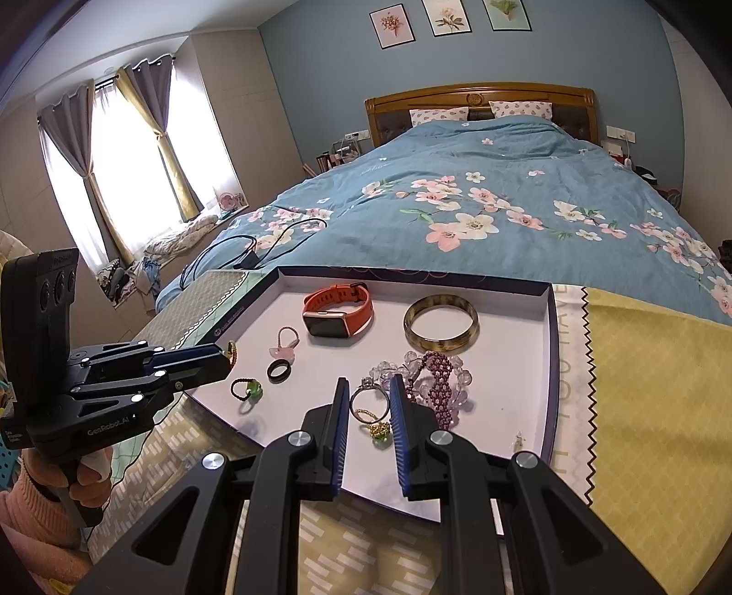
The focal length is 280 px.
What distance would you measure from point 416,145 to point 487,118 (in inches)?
26.27

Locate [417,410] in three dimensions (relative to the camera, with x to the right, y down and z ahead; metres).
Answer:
(0.018, 0.034, 0.097)

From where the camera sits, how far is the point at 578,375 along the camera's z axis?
0.155 metres

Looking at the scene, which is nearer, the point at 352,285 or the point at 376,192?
the point at 352,285

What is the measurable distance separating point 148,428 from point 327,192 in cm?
114.8

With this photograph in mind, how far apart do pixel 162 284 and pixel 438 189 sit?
2009 millimetres

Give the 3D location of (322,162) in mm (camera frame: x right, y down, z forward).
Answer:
(-403, -1385, 2225)

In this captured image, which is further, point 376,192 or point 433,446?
point 376,192

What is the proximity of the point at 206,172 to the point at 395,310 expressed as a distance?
8.888 ft

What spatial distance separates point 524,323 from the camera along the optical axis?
20.5cm

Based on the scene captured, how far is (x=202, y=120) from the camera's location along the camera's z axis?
5.550 feet

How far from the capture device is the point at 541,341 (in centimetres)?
18.7

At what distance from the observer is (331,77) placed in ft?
5.938

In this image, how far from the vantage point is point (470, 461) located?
0.225 feet

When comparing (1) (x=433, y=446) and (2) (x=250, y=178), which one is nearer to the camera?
(1) (x=433, y=446)

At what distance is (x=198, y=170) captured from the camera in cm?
197.6

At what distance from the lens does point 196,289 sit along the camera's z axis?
17.08 inches

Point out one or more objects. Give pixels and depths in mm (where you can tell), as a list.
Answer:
- black ring (279, 370)
- silver ring (368, 399)
- green stone (251, 391): 213 mm
